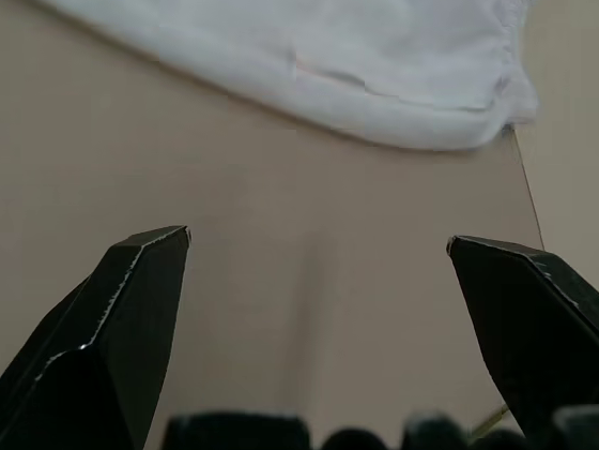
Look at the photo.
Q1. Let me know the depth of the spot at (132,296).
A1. About 6.5 centimetres from the camera.

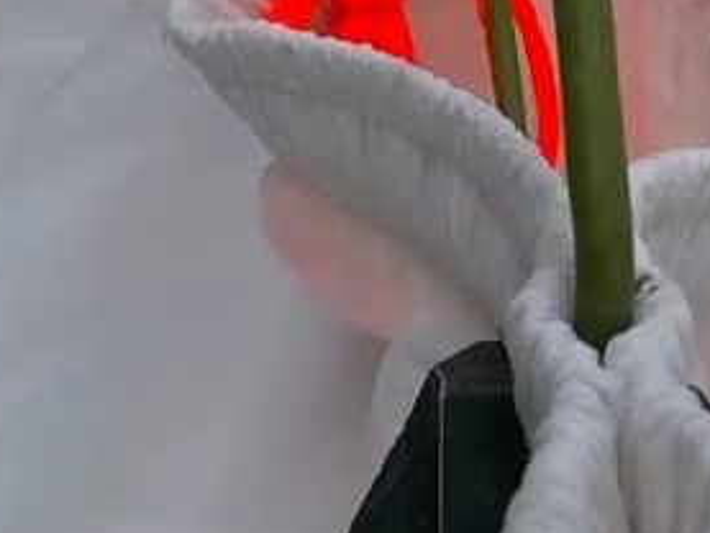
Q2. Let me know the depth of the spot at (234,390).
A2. About 22.8 centimetres from the camera.

